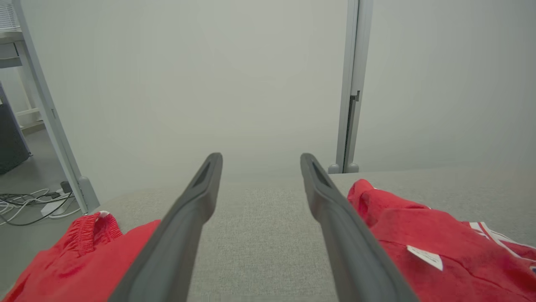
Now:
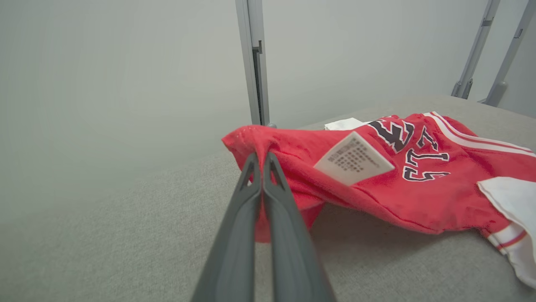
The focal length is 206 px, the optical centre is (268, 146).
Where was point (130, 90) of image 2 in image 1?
[250, 115]
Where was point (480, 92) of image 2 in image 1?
out of view
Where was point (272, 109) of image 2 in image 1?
[357, 149]
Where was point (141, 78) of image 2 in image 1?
[260, 107]
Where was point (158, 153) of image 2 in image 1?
[255, 165]
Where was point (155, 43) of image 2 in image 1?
[277, 84]
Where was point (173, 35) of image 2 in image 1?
[291, 80]
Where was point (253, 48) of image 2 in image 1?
[351, 95]
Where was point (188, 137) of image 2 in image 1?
[280, 158]
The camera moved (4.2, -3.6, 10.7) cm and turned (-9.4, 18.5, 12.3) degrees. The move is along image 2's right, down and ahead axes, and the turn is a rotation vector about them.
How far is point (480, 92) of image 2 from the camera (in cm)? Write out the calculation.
Same point in image 1: out of view, so can't triangulate
Depth by eye ~ 104.4 cm
